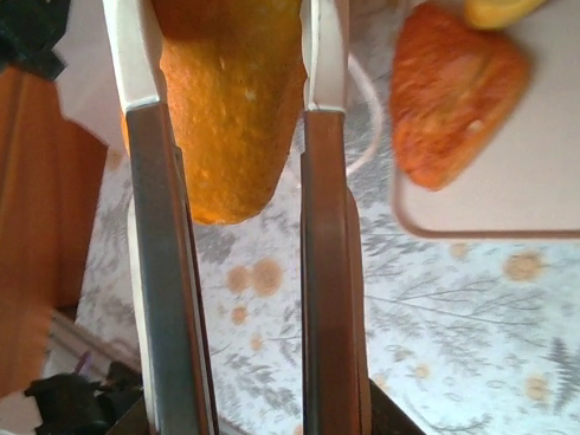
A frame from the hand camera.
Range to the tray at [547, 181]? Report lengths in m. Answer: 0.306 metres.
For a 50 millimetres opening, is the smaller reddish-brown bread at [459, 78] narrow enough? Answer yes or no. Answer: No.
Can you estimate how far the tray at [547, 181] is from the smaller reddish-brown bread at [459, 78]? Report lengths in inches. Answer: 3.6 inches.
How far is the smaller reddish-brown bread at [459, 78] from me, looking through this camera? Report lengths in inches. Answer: 12.5 inches.
